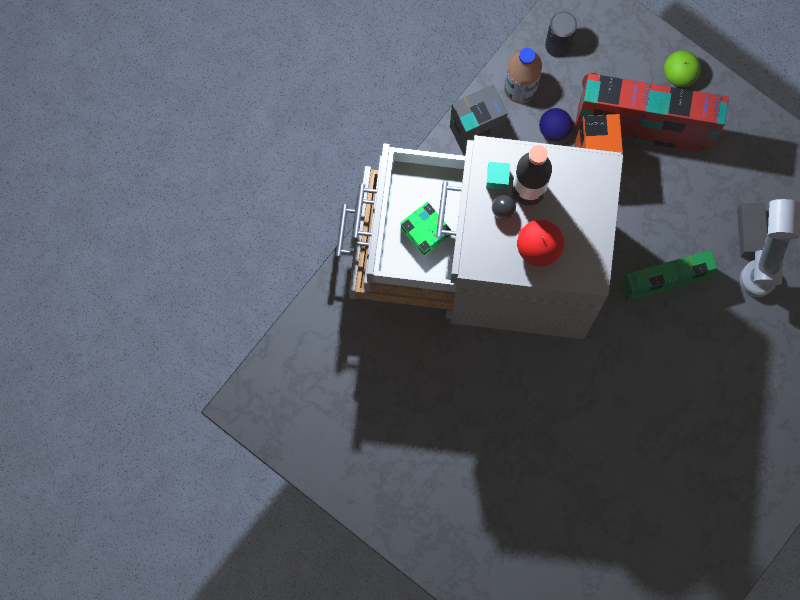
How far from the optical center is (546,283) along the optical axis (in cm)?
328.2

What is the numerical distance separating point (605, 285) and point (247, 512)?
5.102 ft

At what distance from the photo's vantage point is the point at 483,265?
328.8 cm

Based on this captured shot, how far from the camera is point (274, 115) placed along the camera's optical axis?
474.0 cm

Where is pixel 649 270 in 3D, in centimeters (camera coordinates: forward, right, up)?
(363.1, 48.3, 5.7)

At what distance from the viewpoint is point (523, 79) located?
3.652 meters

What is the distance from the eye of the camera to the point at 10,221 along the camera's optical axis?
15.373 ft

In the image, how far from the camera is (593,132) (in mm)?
3596

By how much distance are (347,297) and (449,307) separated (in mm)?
231

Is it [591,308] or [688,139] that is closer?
[591,308]

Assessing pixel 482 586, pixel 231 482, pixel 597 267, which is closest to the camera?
pixel 597 267

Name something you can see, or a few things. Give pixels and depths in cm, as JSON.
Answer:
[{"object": "ball", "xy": [503, 207], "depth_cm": 326.5}]

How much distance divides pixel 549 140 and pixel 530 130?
4.3 cm

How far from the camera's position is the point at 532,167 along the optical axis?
3.123m

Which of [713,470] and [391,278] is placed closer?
[391,278]

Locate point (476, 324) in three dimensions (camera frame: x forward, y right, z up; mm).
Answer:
(3687, 150, -48)

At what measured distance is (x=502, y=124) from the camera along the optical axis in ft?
12.102

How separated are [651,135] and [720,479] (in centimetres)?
69.1
